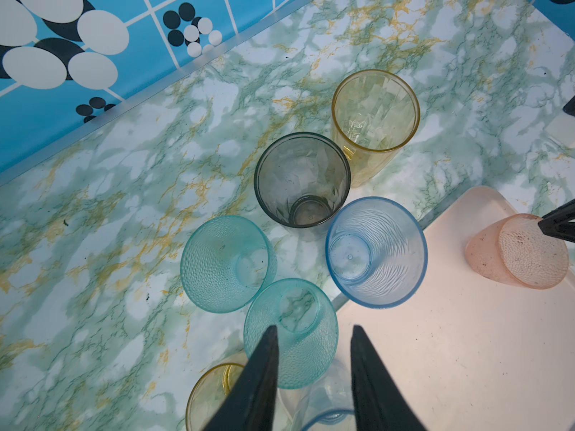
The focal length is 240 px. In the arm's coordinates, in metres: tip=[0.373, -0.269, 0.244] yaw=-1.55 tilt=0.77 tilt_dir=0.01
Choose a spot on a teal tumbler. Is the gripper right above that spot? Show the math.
Teal tumbler: pixel (230, 258)
Where the gripper would land: (308, 307)
Gap right in the image ≈ -0.071 m
Gap up in the image ≈ 0.039 m
Image right, in the arm's axes = (cos(yaw), sin(yaw)) = (cos(-1.55), sin(-1.55)) = (0.021, -1.000)
Image up, in the arm's axes = (-sin(yaw), cos(yaw)) = (1.000, 0.021)
Move = gap right · image right + gap up · image up = -0.071 · (0.021, -1.000) + 0.039 · (1.000, 0.021) = (0.038, 0.072) m
Target = tip + move = (0.373, -0.269) + (0.038, 0.072) = (0.411, -0.197) m
Length of the move = √(0.038² + 0.072²) = 0.081 m
Lined up (within 0.02 m)? 0.081 ≥ 0.02, so no
